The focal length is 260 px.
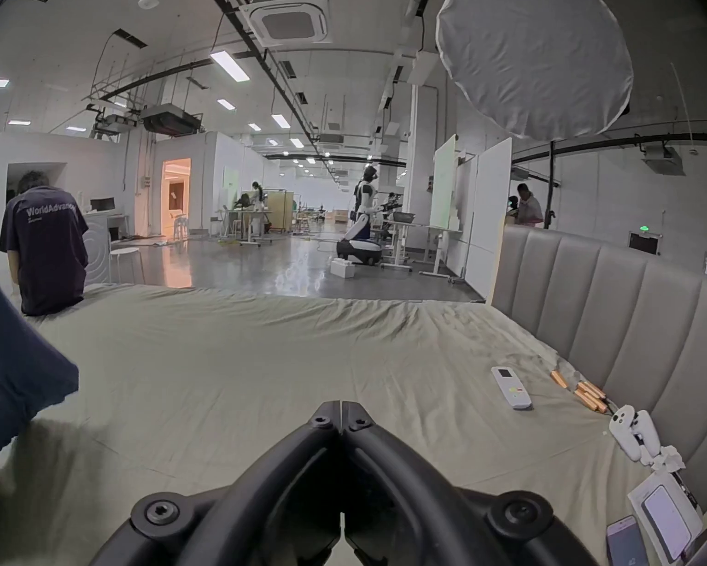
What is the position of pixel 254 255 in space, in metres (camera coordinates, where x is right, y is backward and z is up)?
(-1.759, -4.447, 0.508)

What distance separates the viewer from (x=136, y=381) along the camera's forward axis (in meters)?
0.38

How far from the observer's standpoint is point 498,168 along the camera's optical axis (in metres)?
2.40

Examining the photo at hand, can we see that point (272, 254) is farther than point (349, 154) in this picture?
No

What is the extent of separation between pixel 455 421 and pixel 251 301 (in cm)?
74.1

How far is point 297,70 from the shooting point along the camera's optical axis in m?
5.40

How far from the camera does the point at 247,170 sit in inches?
265.46

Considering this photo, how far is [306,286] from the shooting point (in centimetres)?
283.4

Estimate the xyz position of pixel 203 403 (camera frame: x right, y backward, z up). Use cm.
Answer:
(-26.0, -37.2, -20.9)

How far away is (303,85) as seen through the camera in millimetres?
5975

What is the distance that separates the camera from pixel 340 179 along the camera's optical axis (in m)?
6.86

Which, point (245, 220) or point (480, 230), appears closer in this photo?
point (480, 230)

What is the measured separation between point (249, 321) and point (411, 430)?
53.9cm

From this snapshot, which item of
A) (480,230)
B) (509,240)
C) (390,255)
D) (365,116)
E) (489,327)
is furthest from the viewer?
(365,116)

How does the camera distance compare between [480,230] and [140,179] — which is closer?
[480,230]

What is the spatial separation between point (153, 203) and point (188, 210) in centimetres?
128.2

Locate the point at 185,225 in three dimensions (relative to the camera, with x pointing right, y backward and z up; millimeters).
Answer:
(-4281, -5716, 1513)

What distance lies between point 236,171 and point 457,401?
8075 mm

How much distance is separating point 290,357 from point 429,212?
18.620 ft

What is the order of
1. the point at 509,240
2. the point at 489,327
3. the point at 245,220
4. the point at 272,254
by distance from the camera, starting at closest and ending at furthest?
the point at 489,327 < the point at 509,240 < the point at 272,254 < the point at 245,220

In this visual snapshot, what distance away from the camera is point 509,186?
2188mm

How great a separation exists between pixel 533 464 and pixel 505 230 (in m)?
0.87

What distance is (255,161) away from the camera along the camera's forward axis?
6749 millimetres
